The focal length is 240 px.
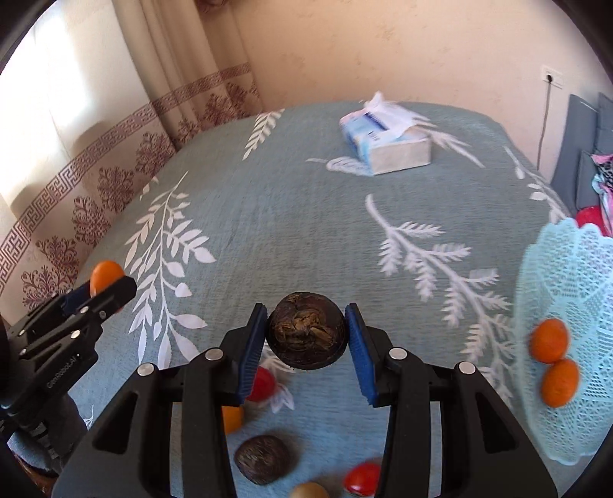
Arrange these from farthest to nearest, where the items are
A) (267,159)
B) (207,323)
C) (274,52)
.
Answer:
(274,52), (267,159), (207,323)

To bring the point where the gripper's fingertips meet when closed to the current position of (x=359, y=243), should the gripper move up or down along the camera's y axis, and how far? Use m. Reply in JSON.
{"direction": "up", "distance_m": 0.045}

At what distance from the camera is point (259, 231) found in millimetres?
272

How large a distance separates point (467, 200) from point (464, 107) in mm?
957

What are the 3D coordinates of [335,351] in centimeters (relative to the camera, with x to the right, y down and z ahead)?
(1.4, 4.5, 10.0)

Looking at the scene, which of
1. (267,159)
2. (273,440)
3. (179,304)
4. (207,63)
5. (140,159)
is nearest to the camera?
(273,440)

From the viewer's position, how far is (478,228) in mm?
204

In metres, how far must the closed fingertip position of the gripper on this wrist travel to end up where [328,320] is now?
0.029

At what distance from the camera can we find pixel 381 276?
0.665 feet

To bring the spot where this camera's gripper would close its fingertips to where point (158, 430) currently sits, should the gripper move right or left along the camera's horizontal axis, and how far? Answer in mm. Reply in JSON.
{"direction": "left", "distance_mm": 45}

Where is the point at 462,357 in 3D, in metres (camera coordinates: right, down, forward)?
(0.123, 0.082, 0.139)

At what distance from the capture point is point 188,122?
55.8 centimetres

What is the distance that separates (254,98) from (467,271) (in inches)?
42.93

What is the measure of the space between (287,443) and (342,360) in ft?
0.257

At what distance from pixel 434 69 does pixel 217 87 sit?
34.59 inches

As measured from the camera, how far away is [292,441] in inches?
5.14

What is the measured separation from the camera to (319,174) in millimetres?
314

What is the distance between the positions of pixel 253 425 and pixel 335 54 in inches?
45.13

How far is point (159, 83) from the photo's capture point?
0.421 meters

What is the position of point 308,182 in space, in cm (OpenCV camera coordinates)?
(0.7, -9.3, 30.6)

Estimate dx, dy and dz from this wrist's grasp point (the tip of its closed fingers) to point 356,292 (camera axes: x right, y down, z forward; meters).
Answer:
(0.045, -0.002, 0.069)

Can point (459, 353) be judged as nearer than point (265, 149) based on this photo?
Yes

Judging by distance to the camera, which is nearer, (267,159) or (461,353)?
(461,353)

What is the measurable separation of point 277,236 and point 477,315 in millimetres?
218

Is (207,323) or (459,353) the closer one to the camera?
(459,353)

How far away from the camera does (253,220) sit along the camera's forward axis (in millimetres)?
286

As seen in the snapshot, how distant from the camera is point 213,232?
0.953ft
